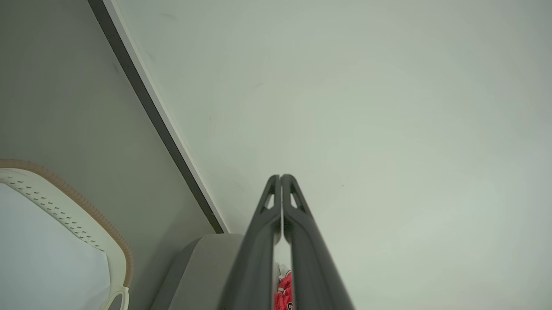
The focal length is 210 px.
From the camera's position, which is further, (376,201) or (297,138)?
(376,201)

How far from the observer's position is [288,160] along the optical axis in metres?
0.738

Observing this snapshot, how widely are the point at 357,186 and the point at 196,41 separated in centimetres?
69.8

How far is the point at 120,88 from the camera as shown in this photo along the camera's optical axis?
1.903ft

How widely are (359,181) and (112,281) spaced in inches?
29.30

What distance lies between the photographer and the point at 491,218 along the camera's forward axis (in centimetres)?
83.5

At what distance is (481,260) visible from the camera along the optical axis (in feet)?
3.298

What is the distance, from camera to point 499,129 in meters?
0.619

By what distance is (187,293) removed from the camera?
0.553 m

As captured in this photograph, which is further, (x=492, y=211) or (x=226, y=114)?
(x=492, y=211)

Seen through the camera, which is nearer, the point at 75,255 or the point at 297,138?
the point at 75,255

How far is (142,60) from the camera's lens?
575 millimetres

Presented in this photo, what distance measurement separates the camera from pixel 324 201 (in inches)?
33.04

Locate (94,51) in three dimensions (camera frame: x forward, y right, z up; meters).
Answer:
(0.508, -0.459, 0.282)

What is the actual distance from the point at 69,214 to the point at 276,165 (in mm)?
552

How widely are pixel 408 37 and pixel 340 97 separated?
209 mm

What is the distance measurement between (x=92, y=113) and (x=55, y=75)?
10.0cm

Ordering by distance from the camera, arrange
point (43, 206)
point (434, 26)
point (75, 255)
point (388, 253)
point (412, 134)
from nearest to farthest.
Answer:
1. point (43, 206)
2. point (75, 255)
3. point (434, 26)
4. point (412, 134)
5. point (388, 253)

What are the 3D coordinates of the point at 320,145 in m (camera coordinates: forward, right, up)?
(0.695, 0.145, 0.059)

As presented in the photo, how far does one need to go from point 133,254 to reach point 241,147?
43.9cm

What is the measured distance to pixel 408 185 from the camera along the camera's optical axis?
2.518 ft

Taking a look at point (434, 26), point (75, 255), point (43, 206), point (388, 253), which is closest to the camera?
point (43, 206)

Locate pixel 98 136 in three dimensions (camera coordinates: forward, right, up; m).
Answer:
(0.506, -0.438, 0.068)
